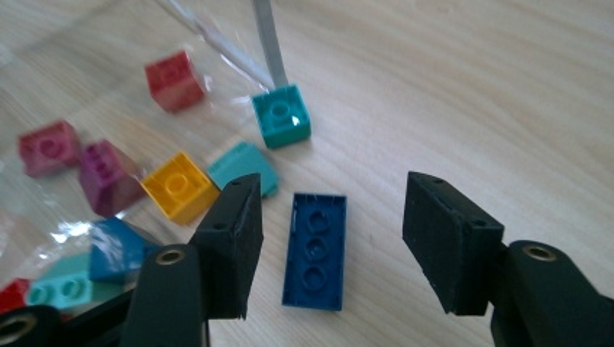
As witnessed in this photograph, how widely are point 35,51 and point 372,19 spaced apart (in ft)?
0.955

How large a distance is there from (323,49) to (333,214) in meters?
0.139

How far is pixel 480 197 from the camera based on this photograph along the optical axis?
0.639 feet

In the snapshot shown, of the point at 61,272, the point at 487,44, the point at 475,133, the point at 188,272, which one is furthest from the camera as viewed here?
the point at 487,44

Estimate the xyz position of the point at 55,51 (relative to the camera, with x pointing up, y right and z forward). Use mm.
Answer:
(106, -216, 269)

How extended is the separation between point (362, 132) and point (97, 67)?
0.733 ft

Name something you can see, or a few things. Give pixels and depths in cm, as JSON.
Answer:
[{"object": "blue brick", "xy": [313, 250], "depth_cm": 17.9}, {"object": "bag", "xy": [106, 96], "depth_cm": 24.6}]

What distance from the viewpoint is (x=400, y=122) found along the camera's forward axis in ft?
0.721

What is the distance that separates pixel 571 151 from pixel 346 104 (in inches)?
5.88

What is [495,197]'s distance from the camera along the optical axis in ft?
0.637

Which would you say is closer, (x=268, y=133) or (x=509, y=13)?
(x=268, y=133)

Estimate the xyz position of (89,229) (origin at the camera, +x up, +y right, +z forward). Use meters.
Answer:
(-0.036, -0.141, 0.202)

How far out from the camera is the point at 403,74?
236 millimetres

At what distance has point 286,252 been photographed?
18.9 cm

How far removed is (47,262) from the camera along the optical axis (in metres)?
0.195

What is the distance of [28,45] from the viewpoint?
0.274m

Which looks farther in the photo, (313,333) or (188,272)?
(313,333)

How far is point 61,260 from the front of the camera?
0.178 meters
